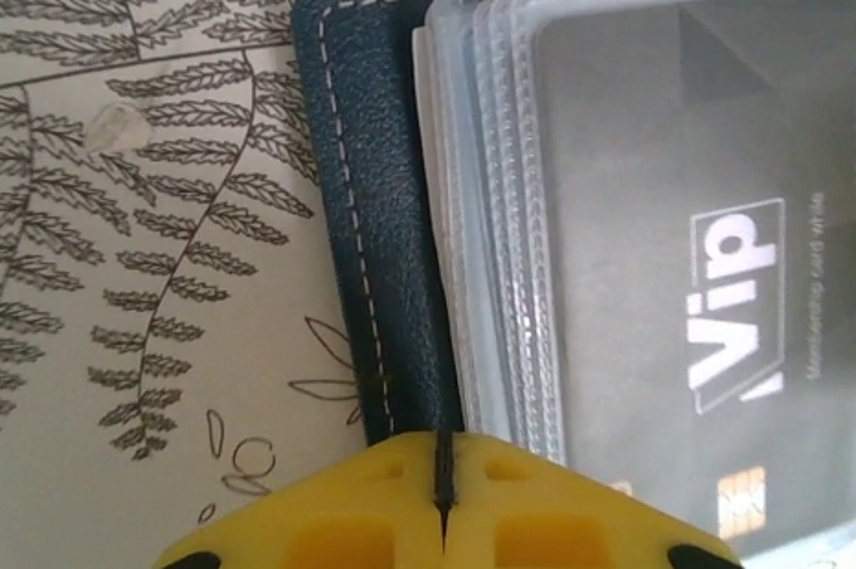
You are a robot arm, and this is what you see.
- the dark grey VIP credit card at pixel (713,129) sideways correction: 0.037m right.
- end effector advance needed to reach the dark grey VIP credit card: 0.023m.
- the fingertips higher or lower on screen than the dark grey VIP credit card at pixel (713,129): Lower.
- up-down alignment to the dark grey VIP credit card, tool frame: 0.039m up.
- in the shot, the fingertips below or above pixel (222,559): Above.
